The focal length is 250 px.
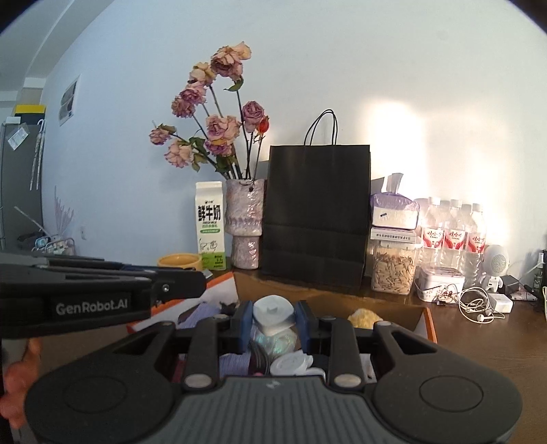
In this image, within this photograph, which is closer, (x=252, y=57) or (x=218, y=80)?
(x=252, y=57)

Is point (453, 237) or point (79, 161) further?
point (79, 161)

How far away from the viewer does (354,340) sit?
78 millimetres

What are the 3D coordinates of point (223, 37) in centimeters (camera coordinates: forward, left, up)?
(67.8, 18.5, 76.1)

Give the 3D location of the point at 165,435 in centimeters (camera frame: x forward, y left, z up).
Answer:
(3.6, 2.1, -3.7)

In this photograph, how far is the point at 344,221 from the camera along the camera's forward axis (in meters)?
0.547

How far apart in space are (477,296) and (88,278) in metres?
0.650

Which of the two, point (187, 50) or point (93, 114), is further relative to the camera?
point (93, 114)

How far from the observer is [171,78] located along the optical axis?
0.805 meters

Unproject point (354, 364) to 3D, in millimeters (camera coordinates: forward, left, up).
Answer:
(63, -23, -33)

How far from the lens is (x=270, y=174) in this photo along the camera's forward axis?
23.90 inches

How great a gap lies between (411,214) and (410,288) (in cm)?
17.8

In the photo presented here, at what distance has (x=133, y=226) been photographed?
3.382 ft

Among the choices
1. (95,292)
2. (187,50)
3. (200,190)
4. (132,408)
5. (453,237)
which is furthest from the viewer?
(187,50)

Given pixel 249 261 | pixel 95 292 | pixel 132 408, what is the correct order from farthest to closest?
pixel 249 261, pixel 95 292, pixel 132 408

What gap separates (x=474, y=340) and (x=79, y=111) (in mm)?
2160

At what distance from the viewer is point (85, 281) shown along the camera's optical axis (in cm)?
7.2

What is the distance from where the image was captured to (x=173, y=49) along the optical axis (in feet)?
2.551

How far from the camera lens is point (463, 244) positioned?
494 mm

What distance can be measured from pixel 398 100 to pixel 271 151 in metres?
0.367

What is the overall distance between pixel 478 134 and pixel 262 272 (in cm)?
69.6

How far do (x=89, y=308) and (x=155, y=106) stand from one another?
1084 millimetres

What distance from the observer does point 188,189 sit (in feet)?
2.804
